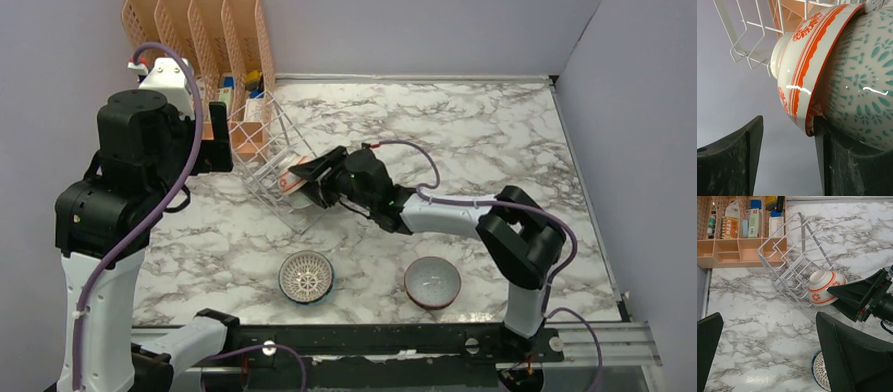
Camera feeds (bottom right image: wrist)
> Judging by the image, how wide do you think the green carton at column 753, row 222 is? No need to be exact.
Roughly 4 centimetres.
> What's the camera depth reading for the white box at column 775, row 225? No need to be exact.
Somewhere near 59 centimetres.
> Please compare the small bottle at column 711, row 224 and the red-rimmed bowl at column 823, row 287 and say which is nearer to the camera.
That's the red-rimmed bowl.
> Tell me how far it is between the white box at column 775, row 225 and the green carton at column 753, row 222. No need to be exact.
About 8 centimetres.
